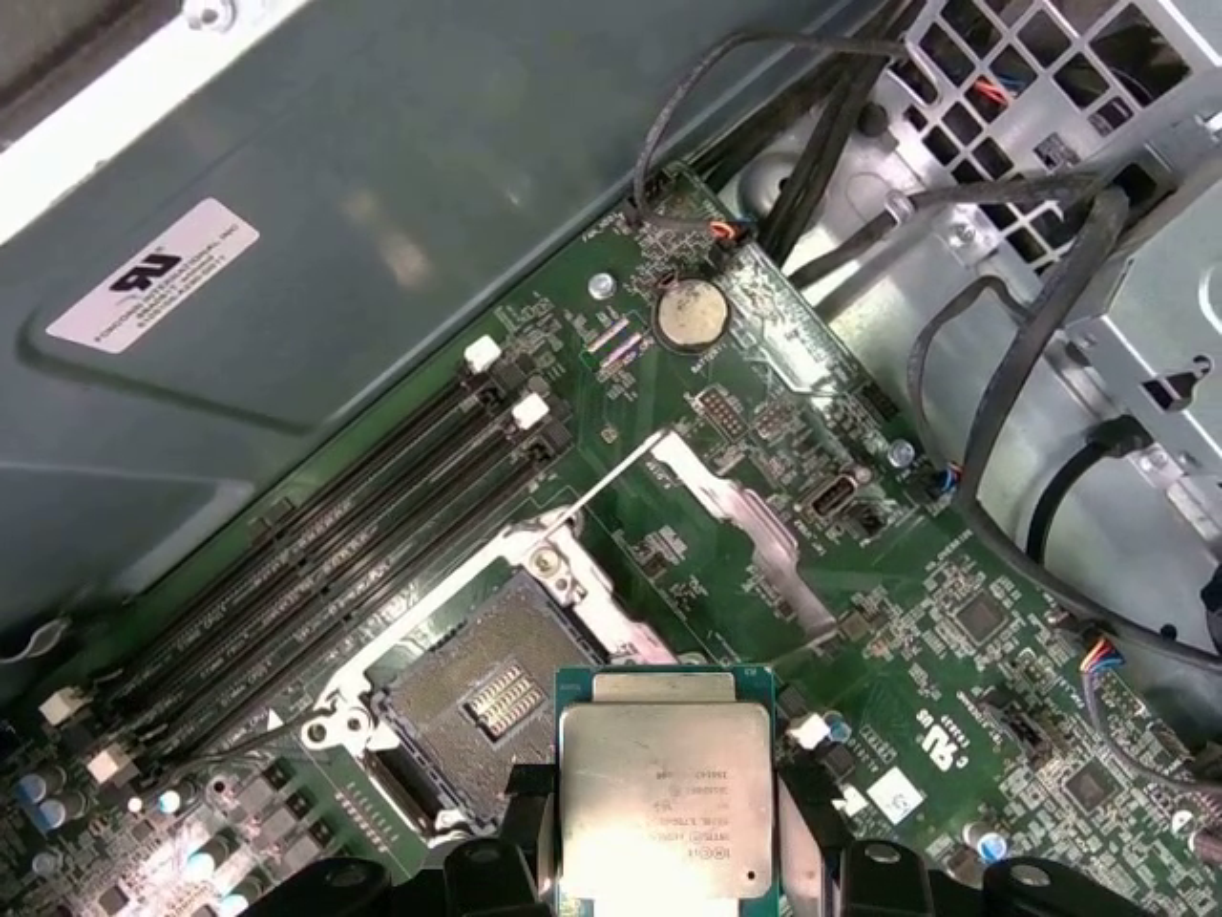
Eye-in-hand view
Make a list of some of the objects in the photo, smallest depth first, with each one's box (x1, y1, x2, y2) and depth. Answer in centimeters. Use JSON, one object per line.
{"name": "black cable", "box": [957, 187, 1128, 504], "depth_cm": 15.3}
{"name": "black cable", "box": [789, 174, 1100, 290], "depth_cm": 18.8}
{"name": "black cable", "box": [158, 709, 319, 787], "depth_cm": 20.1}
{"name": "black cable", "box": [1081, 672, 1222, 795], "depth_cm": 20.3}
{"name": "black cable", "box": [959, 502, 1222, 674], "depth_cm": 20.9}
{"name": "black cable", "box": [632, 31, 907, 231], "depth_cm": 21.0}
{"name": "black RAM slot", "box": [157, 439, 512, 724], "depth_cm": 21.5}
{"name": "silver coin cell battery", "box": [653, 279, 731, 353], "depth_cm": 21.7}
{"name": "black RAM slot", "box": [115, 378, 479, 697], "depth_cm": 21.7}
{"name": "black RAM slot", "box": [134, 411, 493, 709], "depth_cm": 21.8}
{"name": "green computer motherboard", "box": [0, 210, 1222, 917], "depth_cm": 21.9}
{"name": "black cable", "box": [1025, 415, 1153, 564], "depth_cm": 22.8}
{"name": "black cable", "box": [907, 275, 1025, 455], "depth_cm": 23.0}
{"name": "black cable", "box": [758, 0, 922, 264], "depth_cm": 23.3}
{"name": "black cable", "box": [691, 55, 840, 191], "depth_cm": 24.0}

